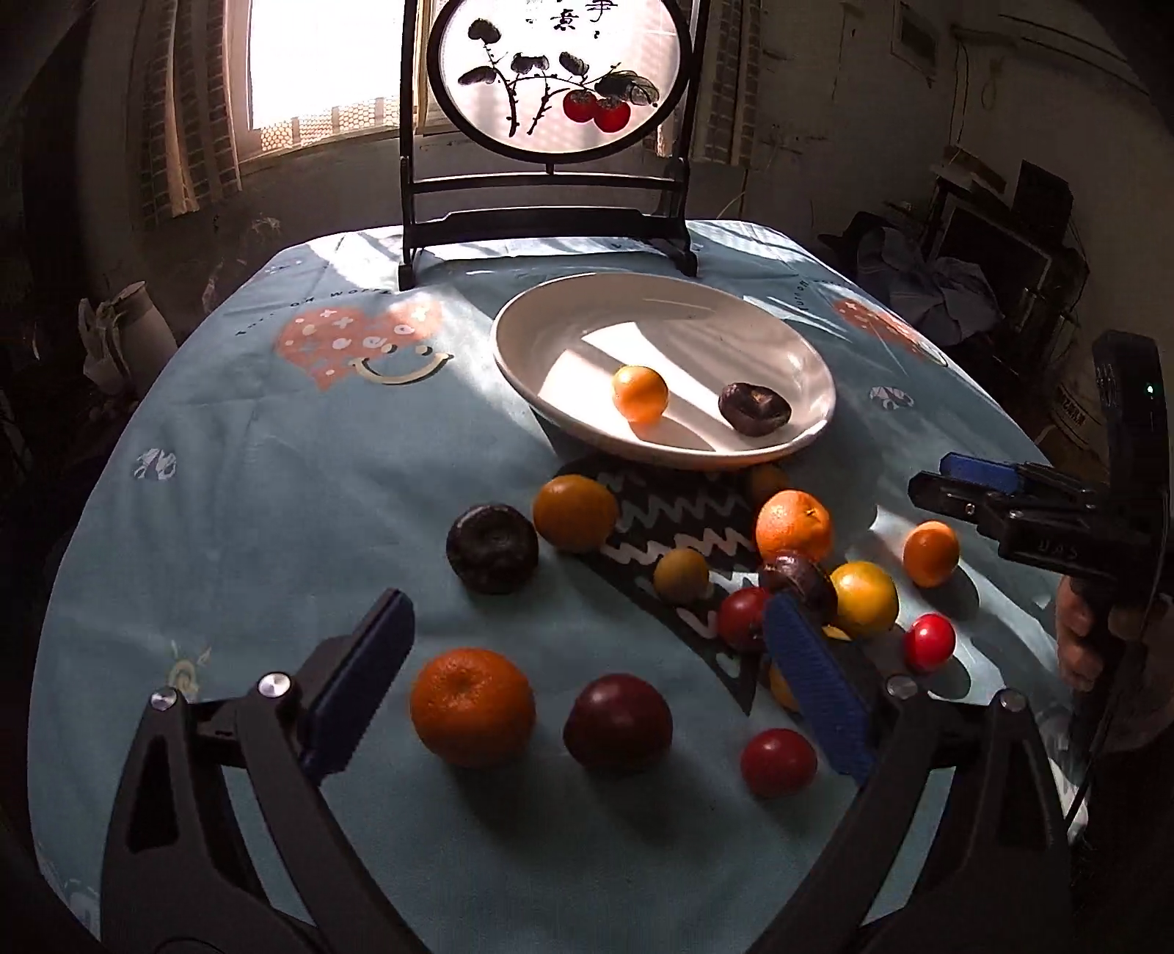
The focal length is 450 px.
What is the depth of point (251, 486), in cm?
22.1
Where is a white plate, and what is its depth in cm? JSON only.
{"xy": [564, 336], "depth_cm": 35.8}
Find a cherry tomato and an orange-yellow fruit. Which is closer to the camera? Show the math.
Cherry tomato: at (780, 763), depth ≈ 12.8 cm
Orange-yellow fruit: at (637, 389), depth ≈ 27.0 cm
Compare the depths: 12.8 < 27.0
Closer to the camera: cherry tomato
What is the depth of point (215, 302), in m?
0.721
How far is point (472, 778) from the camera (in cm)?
13.9
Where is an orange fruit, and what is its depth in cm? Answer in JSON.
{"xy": [470, 700], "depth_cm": 13.2}
